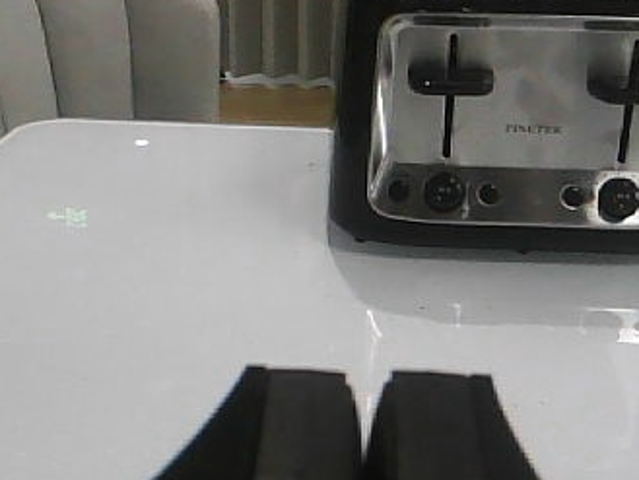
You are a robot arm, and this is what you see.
Estimate how far from the lens the surface at <472, 78> is.
1) 12.0 inches 2) 23.6 inches
2) 23.6 inches
Is the surface at <171, 49> more in the foreground than the surface at <202, 148>?
1) No 2) Yes
1) No
The surface at <591, 451> is how far from the camera?
1) 4.2 inches 2) 35.0 inches 3) 17.3 inches 4) 8.5 inches
3) 17.3 inches
Camera-to-surface at <284, 465> range?
1) 2.1 inches 2) 1.2 inches 3) 3.7 inches
3) 3.7 inches
